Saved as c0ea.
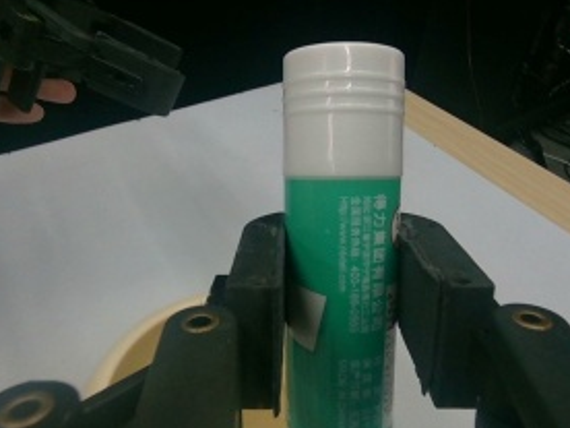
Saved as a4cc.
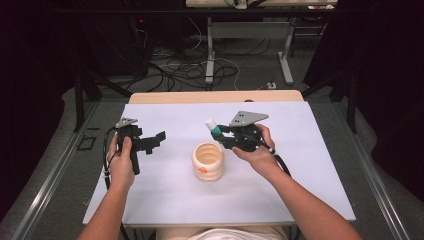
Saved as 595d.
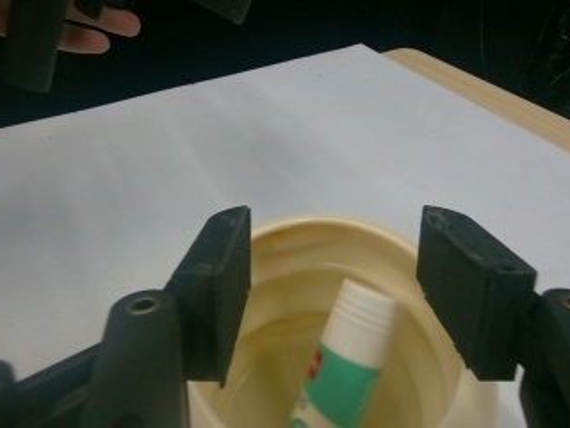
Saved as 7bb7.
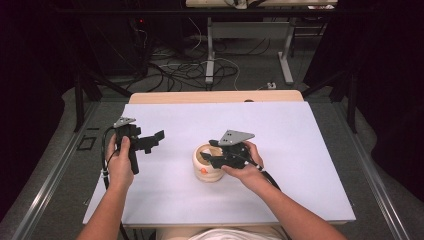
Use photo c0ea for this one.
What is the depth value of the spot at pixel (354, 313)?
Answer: 9.0 cm
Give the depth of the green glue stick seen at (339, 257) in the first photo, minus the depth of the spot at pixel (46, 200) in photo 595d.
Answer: -21.4 cm
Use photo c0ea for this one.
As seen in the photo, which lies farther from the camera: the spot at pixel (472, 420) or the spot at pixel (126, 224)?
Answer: the spot at pixel (126, 224)
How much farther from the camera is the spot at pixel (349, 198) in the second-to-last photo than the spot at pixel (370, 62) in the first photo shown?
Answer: 21.3 cm
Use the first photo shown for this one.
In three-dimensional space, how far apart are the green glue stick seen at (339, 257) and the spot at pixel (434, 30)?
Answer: 147.2 cm
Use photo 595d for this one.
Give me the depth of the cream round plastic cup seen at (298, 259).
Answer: 15.7 cm
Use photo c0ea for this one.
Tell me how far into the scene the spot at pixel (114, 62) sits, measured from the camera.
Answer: 20.1 cm
